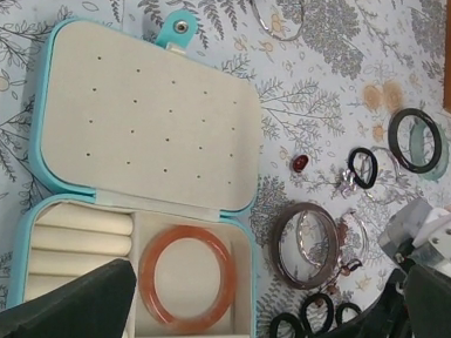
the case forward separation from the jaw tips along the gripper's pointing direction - 150 mm
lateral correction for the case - left
